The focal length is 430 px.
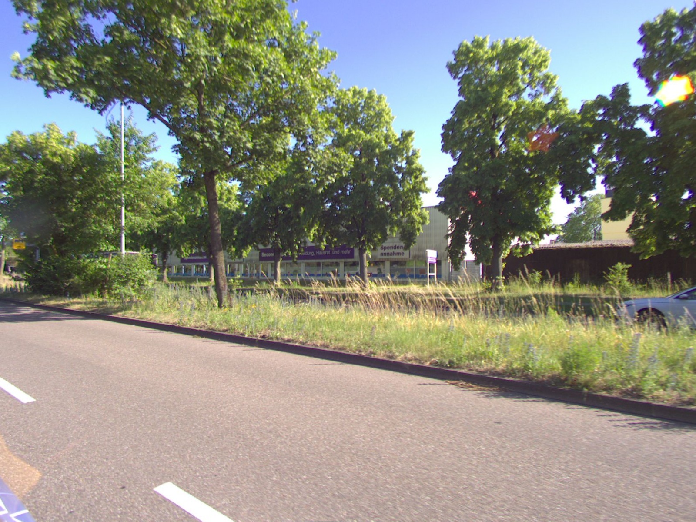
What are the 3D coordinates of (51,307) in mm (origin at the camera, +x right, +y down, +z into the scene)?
(-10604, 1615, 15085)

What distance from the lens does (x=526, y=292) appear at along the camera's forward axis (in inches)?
1044

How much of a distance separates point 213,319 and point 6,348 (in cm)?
387

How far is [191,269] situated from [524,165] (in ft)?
167

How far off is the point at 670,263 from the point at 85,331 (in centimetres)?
3279

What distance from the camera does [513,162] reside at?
83.0ft

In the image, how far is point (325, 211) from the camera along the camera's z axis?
1288 inches

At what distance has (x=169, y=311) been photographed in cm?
1188

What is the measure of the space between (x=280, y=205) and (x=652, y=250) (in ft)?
81.8

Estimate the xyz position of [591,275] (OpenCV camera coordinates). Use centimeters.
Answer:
(1710, 100, 3140)

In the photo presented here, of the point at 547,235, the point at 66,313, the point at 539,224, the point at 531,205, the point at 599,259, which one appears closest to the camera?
the point at 66,313

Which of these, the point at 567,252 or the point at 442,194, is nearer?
the point at 442,194

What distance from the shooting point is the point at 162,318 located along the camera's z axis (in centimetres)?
1092

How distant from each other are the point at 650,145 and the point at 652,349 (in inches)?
719

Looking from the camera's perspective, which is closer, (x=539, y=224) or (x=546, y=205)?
(x=539, y=224)

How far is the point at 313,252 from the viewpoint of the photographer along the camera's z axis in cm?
4788

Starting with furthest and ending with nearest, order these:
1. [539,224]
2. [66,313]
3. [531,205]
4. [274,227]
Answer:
1. [274,227]
2. [531,205]
3. [539,224]
4. [66,313]

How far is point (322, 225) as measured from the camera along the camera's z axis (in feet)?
108

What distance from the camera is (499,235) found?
84.5 ft

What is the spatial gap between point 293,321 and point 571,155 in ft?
63.9

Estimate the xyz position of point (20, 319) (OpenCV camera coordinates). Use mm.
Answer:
(-9688, 1683, 12393)

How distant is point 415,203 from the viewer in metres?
32.7
